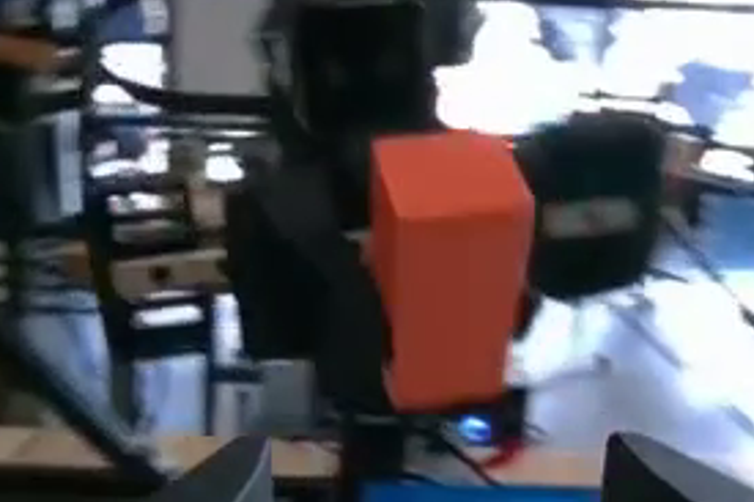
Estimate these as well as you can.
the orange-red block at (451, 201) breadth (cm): 3.4
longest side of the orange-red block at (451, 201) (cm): 6.5
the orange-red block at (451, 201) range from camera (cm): 18.8
